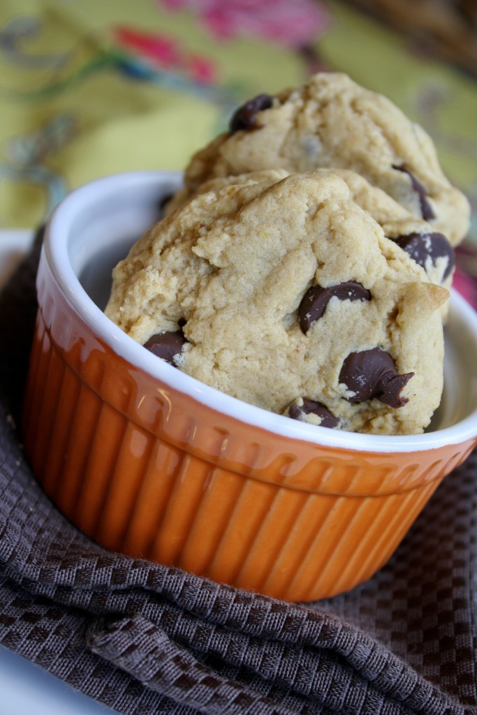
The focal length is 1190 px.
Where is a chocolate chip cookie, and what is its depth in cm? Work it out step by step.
Pixel: (289, 304)
Edge pixels: (140, 241), (441, 367)
Apparent size = √((441 - 140)² + (367 - 241)²) = 326 px
Physical size ≈ 5.9 cm
Depth = focal length × physical size / apparent size = 1190 × 5.9 / 326 = 21.5 cm
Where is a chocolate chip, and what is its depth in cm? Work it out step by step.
Pixel: (374, 378)
Edge pixels: (343, 362), (408, 400)
Apparent size = √((408 - 343)² + (400 - 362)²) = 75 px
Physical size ≈ 1.4 cm
Depth = focal length × physical size / apparent size = 1190 × 1.4 / 75 = 22.2 cm
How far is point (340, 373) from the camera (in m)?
0.214
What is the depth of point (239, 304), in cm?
21.5
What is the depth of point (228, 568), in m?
0.229
